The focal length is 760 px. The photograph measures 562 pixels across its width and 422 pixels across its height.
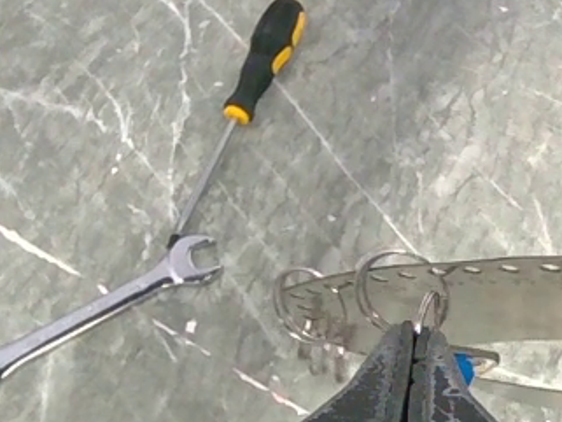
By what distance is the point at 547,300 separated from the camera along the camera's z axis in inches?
5.63

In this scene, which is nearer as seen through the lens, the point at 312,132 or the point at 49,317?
the point at 49,317

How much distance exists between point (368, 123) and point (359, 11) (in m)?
0.100

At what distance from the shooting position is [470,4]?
57.7 cm

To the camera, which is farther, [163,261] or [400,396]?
[163,261]

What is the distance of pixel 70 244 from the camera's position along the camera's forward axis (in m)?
0.506

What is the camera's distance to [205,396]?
45.3 cm

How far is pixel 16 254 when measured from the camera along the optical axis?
0.506 meters

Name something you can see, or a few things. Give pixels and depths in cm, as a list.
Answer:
- holed silver strip (533, 274): 14.3 cm

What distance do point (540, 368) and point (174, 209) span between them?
25.4cm

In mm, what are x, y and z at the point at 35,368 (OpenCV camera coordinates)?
(-137, 92, 470)

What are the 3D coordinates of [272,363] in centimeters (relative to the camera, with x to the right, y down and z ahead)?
(-0.4, 9.1, 45.9)

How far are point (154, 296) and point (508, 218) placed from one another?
23.1 cm

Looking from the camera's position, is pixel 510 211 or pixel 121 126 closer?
pixel 510 211

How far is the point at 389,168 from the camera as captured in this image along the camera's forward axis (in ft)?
1.689

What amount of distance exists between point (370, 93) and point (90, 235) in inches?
8.22

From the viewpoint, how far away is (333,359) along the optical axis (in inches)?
17.98

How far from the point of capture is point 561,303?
5.59 inches
